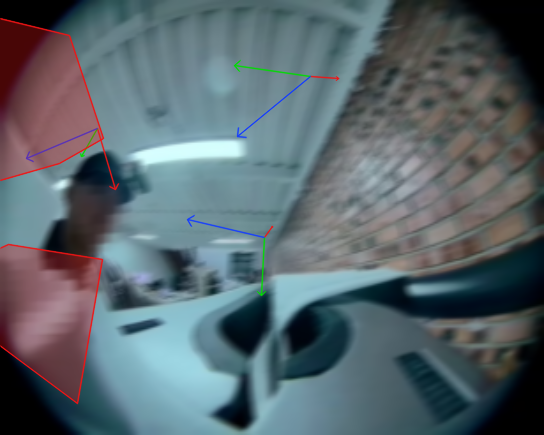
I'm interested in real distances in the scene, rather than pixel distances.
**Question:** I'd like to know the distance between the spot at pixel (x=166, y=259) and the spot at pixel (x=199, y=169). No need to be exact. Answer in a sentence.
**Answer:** The distance is about 6.8 m.

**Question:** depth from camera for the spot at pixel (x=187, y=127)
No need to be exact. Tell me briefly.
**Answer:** Around 1.0 m.

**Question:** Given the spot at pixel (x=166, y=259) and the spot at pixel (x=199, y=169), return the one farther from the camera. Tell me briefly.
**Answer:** The spot at pixel (x=166, y=259), I'd say.

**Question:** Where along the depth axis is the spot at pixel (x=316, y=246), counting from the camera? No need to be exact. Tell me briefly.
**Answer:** Close to 1.0 m.

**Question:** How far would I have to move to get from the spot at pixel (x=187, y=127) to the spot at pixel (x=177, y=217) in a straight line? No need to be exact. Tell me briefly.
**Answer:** About 2.5 m.

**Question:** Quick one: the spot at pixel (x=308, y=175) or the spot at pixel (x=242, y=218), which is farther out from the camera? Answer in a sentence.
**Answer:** The spot at pixel (x=242, y=218) is the more distant one.

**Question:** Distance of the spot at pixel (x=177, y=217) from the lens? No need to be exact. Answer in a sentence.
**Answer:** The depth is 2.8 m.

